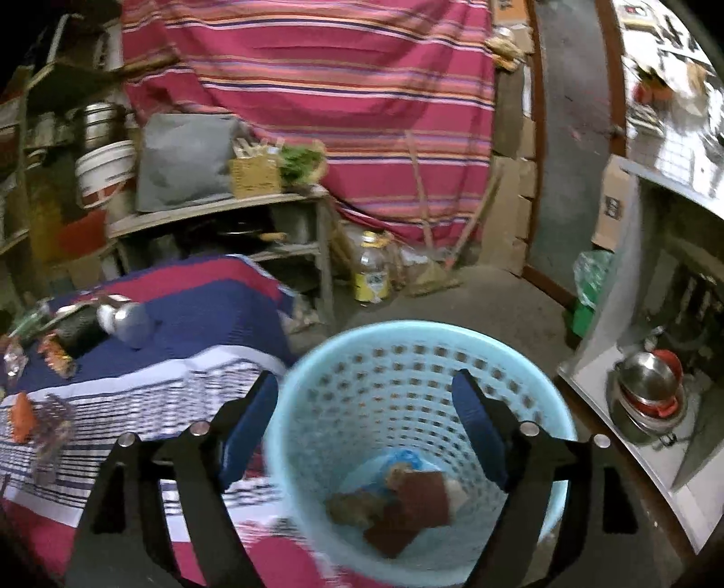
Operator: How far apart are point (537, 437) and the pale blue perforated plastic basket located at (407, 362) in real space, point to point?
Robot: 24.6 centimetres
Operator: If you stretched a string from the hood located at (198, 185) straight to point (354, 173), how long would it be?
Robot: Not visible
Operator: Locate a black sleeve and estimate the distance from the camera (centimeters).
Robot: Not visible
